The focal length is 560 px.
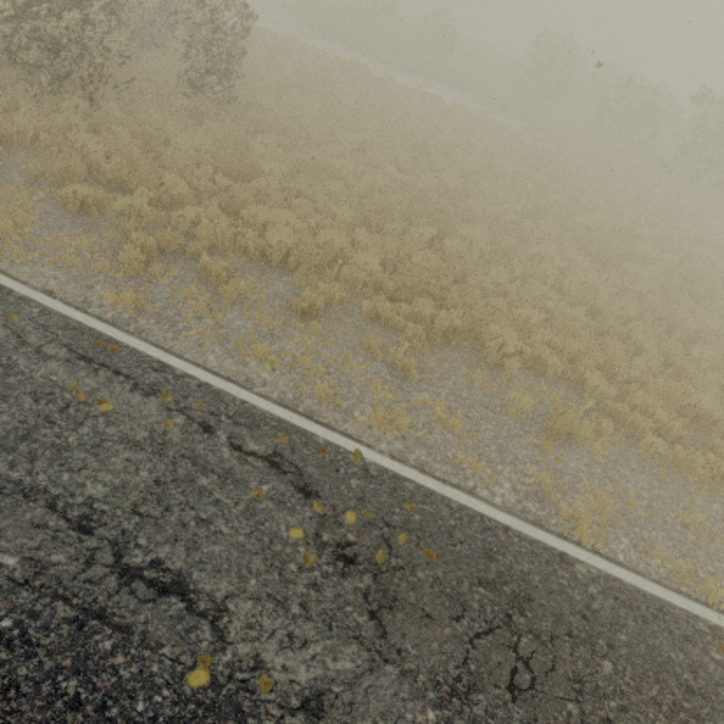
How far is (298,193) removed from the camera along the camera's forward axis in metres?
12.4

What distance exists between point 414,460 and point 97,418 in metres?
3.62

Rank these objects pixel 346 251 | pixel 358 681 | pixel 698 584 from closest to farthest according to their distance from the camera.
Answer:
pixel 358 681 → pixel 698 584 → pixel 346 251

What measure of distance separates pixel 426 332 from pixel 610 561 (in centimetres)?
422

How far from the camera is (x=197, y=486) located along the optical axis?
218 inches

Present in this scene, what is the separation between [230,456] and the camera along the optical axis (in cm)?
595

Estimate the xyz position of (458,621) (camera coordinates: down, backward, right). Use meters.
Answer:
(2.34, -5.31, 0.86)

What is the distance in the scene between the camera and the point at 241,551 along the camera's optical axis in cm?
517

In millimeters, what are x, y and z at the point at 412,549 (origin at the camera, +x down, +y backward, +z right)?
(1847, -5760, 495)

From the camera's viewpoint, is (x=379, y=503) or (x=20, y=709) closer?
(x=20, y=709)

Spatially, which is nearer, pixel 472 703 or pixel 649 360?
pixel 472 703

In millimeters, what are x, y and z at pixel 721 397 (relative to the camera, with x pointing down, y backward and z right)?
(603, -10724, 6652)

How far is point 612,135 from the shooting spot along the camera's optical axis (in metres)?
24.4

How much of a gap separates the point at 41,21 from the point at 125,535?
1219 centimetres

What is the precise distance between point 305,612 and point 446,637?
4.18ft

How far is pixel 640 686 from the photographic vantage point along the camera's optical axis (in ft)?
17.7

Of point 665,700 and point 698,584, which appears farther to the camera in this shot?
point 698,584

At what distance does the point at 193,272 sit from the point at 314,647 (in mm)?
5852

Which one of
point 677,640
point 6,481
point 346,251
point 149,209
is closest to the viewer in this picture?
point 6,481

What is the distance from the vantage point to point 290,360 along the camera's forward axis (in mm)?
7722

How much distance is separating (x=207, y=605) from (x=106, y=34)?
41.6 ft

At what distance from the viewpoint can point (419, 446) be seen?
717 cm

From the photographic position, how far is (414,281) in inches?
380
